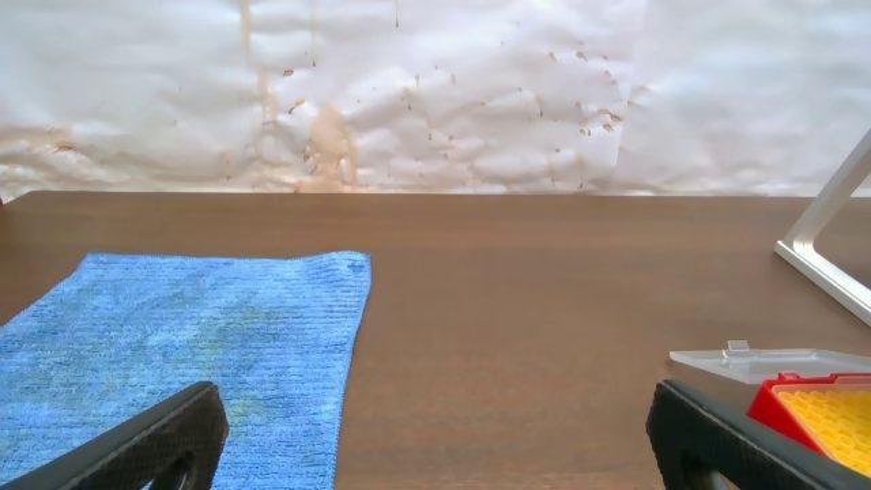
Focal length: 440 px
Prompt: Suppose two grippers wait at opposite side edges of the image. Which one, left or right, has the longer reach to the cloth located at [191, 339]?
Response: Right

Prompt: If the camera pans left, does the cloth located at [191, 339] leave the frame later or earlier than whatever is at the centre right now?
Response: Later

